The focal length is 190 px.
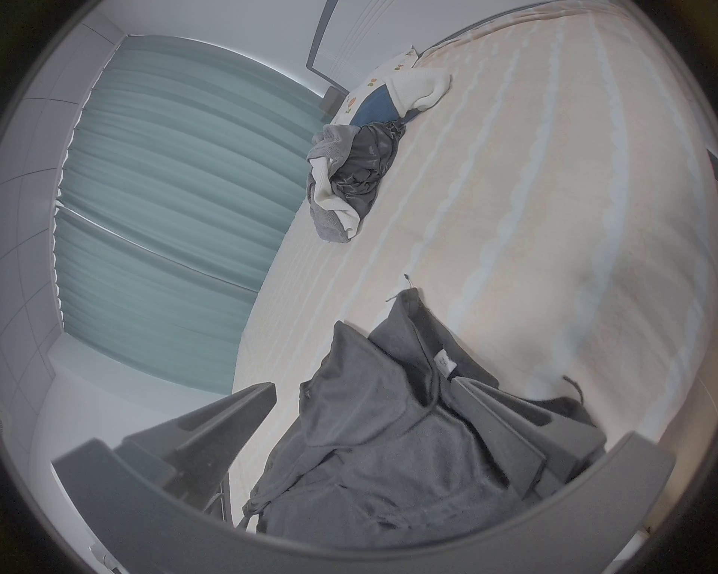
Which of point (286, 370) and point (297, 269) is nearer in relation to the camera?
point (286, 370)

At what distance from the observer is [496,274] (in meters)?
0.126

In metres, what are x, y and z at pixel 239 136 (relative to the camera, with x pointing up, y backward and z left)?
(1.105, -1.060, 0.880)

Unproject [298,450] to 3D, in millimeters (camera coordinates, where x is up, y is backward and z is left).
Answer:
(-243, -228, 89)

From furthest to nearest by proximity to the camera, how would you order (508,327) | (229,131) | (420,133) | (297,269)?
(229,131) → (297,269) → (420,133) → (508,327)

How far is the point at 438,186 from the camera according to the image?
0.208m

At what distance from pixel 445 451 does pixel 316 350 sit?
9.70 inches

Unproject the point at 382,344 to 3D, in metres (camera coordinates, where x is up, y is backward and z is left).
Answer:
(-0.053, -0.173, -0.022)

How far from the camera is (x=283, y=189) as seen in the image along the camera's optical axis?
1378mm

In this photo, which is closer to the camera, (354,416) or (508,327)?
(508,327)

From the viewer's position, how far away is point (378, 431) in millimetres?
126

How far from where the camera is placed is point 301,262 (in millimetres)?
577

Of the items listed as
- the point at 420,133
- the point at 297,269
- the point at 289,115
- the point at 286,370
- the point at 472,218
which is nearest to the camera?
the point at 472,218

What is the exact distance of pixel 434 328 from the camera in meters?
0.150

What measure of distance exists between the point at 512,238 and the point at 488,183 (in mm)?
69

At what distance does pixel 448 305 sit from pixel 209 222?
1.741m

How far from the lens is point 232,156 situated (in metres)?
1.107

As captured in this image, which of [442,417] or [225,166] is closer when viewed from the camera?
[442,417]

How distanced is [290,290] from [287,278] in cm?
11.7

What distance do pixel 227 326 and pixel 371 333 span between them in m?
2.000

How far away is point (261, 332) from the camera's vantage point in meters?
0.738

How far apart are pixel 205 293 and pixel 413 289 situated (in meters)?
1.918

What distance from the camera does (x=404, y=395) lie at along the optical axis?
0.394 ft
